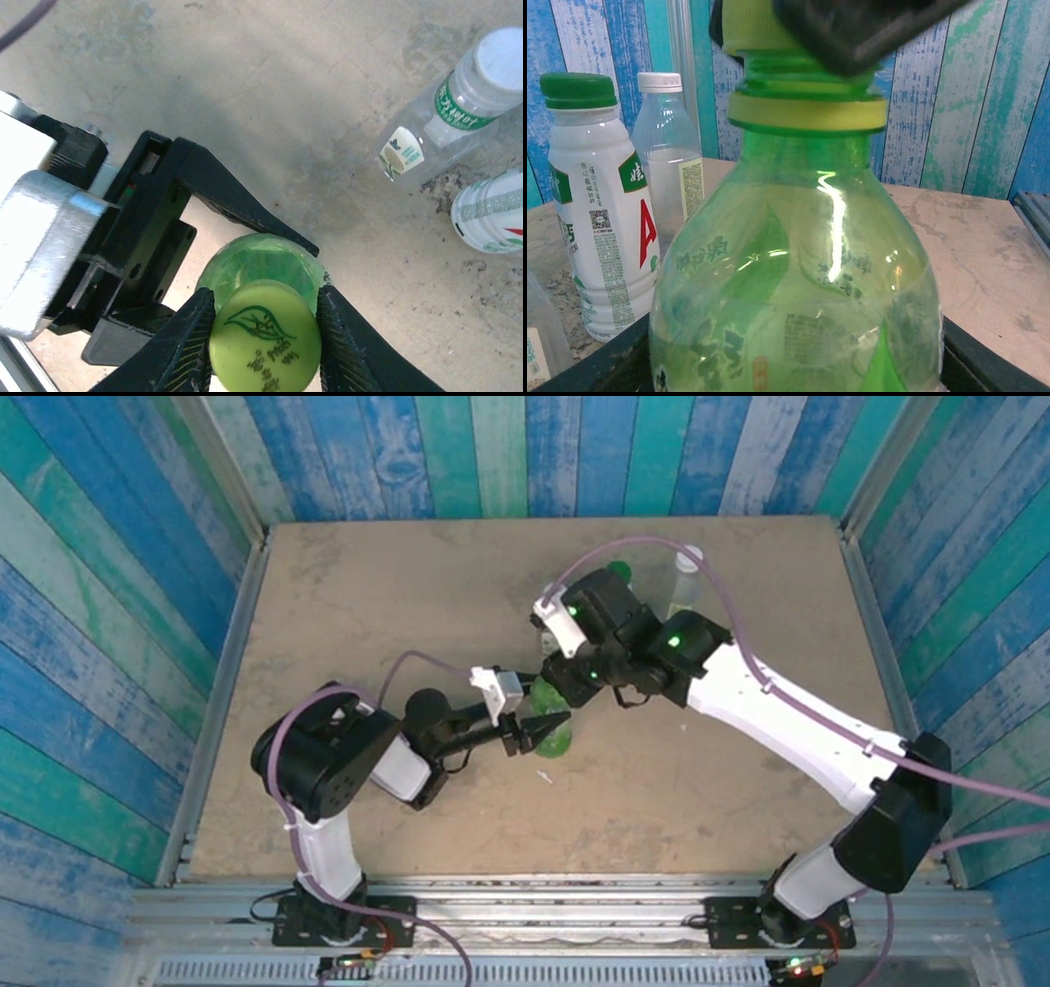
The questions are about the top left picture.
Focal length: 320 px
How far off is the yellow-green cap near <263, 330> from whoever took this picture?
0.086 m
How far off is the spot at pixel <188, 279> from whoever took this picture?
0.308 m
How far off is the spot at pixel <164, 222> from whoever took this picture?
0.161 m
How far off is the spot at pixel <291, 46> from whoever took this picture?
0.356 m
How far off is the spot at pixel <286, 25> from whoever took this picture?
0.362 m
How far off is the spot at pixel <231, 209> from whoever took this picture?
0.153 m
